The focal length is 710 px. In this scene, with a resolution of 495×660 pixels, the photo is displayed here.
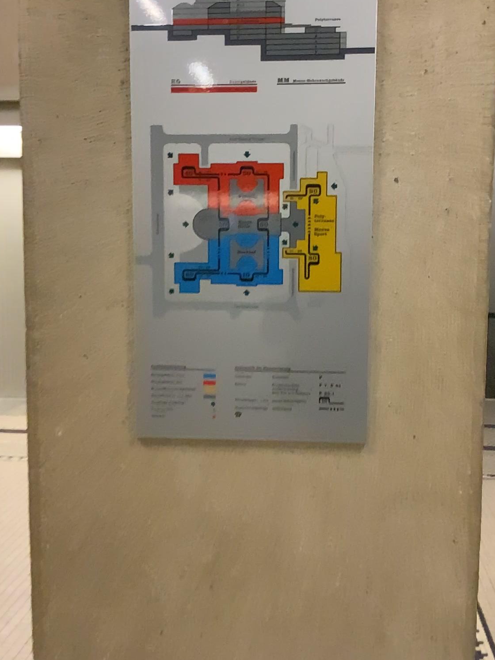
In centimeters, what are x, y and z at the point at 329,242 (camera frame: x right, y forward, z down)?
(14, 121, -15)

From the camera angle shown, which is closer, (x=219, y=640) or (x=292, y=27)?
(x=292, y=27)

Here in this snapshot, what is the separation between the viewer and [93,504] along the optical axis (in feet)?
4.39

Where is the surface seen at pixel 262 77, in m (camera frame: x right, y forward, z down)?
(0.03, 1.18, -0.43)

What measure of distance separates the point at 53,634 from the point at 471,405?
890mm

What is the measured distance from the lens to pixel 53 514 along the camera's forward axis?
135cm

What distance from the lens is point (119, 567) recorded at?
135 centimetres

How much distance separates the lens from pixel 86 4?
1214 mm

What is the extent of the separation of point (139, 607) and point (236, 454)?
0.35 metres

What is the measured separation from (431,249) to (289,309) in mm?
268

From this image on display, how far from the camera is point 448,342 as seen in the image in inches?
48.5

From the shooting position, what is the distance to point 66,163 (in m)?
1.26

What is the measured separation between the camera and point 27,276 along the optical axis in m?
1.30

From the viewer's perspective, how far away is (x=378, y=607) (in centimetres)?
130

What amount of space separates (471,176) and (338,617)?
0.82 metres

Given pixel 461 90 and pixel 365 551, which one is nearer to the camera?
pixel 461 90

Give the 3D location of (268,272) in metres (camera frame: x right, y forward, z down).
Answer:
(0.04, 1.24, -0.10)

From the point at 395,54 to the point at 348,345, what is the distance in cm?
51

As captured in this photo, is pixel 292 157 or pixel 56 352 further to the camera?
pixel 56 352

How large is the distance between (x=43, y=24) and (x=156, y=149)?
30 centimetres

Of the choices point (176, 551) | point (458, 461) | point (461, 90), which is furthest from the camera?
point (176, 551)

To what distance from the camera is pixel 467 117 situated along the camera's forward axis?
3.83ft

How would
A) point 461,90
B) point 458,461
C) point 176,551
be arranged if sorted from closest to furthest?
point 461,90, point 458,461, point 176,551
